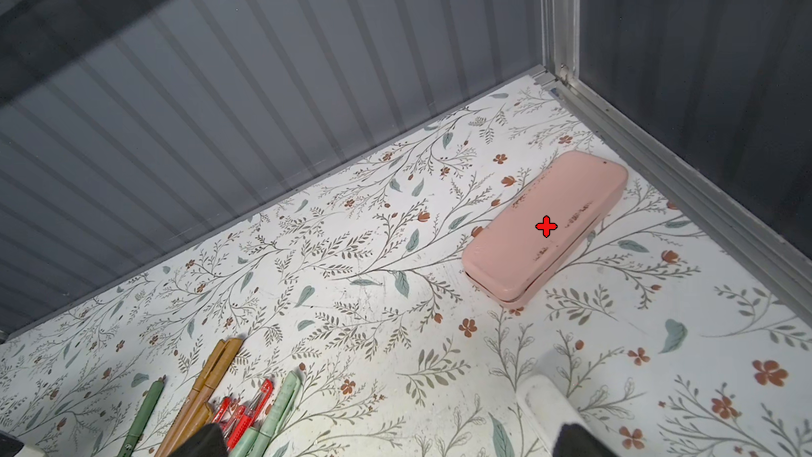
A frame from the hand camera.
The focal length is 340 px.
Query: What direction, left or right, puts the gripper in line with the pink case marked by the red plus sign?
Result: right
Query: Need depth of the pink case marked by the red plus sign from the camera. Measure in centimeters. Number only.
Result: 30.4
